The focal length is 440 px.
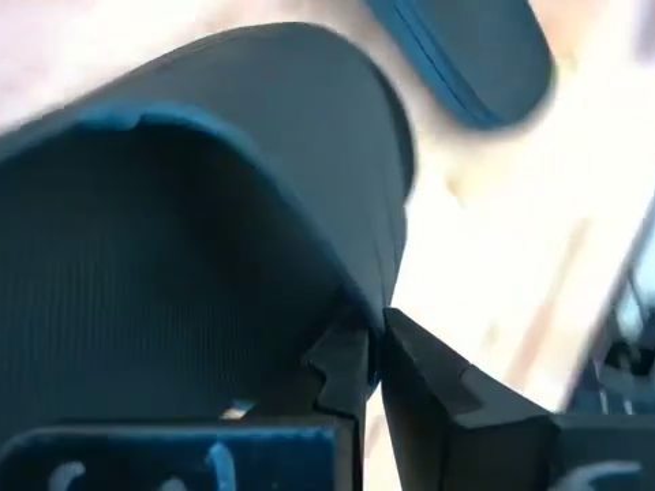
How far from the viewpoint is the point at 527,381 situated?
0.341m

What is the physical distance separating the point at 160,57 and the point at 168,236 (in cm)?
7.4

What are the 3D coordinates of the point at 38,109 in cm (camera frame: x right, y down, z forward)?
(-10.3, -4.9, 15.8)

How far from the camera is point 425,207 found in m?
0.262

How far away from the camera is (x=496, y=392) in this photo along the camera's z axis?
64 millimetres

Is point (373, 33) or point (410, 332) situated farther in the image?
point (373, 33)

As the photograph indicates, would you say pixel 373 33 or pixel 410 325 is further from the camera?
pixel 373 33

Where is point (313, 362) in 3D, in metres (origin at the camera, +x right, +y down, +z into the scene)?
(-0.002, 0.020, 0.075)

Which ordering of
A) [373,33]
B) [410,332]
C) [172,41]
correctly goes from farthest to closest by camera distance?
[373,33] → [172,41] → [410,332]

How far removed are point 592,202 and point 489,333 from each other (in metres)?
0.154

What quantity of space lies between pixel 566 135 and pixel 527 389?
0.649 feet

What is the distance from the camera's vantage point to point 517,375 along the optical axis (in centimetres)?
33.3

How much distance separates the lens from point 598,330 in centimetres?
37.9

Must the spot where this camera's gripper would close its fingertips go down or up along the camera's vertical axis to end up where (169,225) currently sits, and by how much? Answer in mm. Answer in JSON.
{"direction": "up", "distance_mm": 27}

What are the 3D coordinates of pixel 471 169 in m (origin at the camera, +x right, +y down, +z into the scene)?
(0.091, -0.048, 0.280)

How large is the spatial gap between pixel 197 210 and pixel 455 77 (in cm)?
15.6

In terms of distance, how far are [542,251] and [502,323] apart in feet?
0.214

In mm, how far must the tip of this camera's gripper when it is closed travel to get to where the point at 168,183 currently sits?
94

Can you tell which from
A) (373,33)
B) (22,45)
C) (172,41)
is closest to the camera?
(22,45)

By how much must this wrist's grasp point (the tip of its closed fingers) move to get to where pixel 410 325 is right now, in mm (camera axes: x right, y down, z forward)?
(7, -3, -16)

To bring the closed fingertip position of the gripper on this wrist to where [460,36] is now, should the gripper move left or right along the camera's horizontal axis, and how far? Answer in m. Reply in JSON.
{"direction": "right", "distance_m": 0.059}

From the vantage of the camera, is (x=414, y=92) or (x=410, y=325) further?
(x=414, y=92)

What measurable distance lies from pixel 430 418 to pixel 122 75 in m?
0.169

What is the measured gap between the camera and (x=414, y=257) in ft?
0.861

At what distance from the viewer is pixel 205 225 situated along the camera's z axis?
16.3cm

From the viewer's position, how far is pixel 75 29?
161 mm

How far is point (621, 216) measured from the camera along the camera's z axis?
39.1 centimetres
